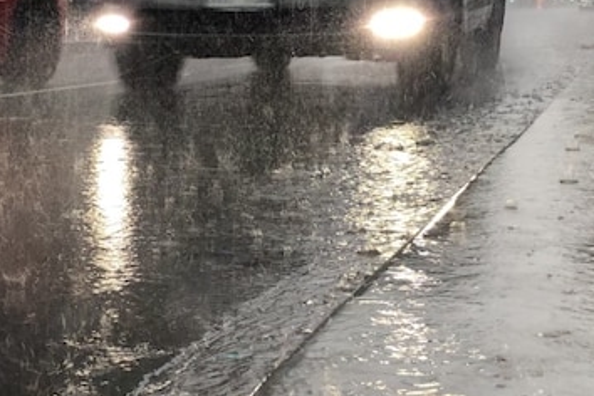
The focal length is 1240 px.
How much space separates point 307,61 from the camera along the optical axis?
12.2 m

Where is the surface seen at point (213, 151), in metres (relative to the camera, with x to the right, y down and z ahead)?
(-0.39, -0.22, 5.88)

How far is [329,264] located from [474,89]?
5.73 meters

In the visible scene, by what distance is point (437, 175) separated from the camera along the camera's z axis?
16.9 feet

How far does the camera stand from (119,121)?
701 centimetres

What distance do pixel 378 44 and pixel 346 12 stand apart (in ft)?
1.02

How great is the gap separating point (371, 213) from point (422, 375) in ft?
6.15

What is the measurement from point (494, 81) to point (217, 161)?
482 cm

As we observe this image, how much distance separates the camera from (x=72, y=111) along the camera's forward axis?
752 cm

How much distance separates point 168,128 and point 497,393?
4527mm

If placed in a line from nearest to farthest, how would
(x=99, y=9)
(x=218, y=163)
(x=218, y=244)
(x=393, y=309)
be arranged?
1. (x=393, y=309)
2. (x=218, y=244)
3. (x=218, y=163)
4. (x=99, y=9)

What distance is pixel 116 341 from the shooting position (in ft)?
9.50

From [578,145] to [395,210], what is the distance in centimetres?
170

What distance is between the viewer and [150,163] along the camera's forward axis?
18.0 feet

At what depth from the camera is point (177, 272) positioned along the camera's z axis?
3.56 metres

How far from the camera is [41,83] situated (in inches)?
364

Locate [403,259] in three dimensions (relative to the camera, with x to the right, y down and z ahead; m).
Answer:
(0.29, 0.17, 3.50)

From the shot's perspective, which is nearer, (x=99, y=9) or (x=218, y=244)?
(x=218, y=244)

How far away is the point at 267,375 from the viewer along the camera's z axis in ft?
8.32

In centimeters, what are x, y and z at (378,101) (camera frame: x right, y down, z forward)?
(53, -64, 823)

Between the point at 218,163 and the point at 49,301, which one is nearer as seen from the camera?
the point at 49,301

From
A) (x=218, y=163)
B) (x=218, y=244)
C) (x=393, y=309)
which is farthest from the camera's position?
(x=218, y=163)

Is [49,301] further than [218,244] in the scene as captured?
No
